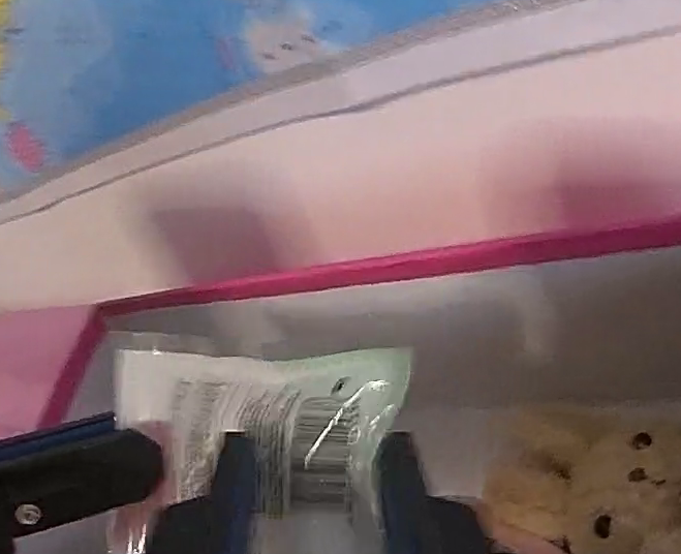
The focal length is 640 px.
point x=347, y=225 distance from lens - 25.5 cm
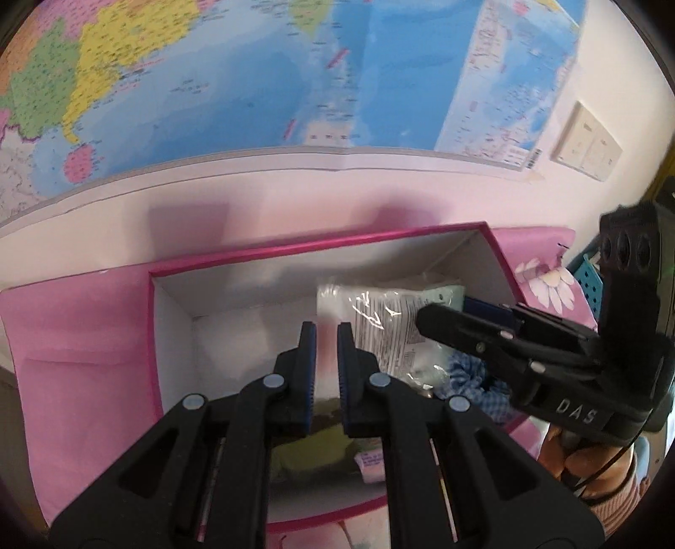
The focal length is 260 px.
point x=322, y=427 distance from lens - 13.4 cm
